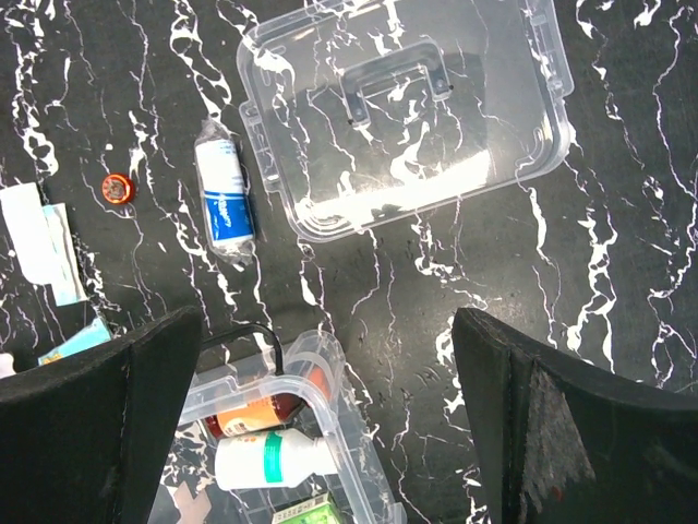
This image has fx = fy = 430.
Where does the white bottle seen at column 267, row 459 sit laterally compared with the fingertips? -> 5.8 centimeters left
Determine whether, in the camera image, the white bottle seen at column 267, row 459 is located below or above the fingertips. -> below
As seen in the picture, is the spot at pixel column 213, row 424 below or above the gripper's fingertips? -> below
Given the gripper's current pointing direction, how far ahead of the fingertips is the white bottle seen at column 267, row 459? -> 1.8 centimeters
